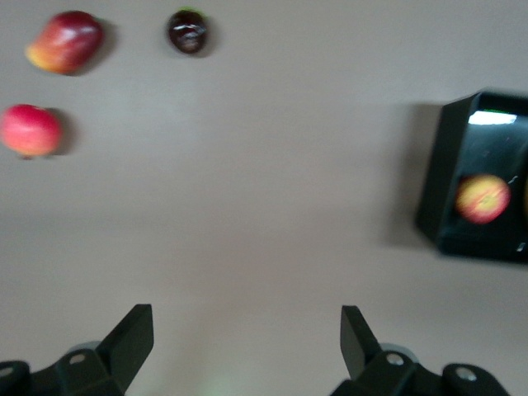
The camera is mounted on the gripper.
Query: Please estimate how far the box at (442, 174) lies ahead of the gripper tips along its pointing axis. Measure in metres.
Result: 0.33 metres
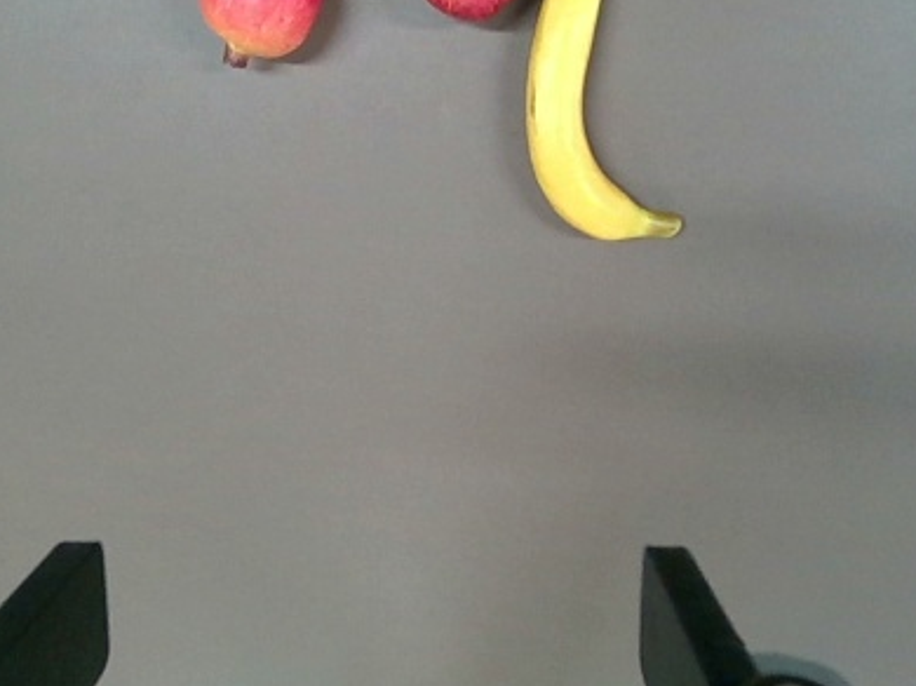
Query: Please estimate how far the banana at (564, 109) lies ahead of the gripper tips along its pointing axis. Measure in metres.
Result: 0.42 metres
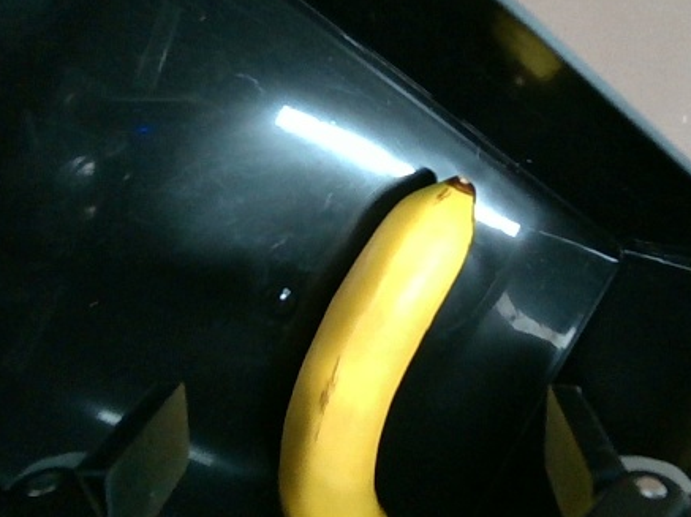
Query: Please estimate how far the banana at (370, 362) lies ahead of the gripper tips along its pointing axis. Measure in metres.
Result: 0.07 metres
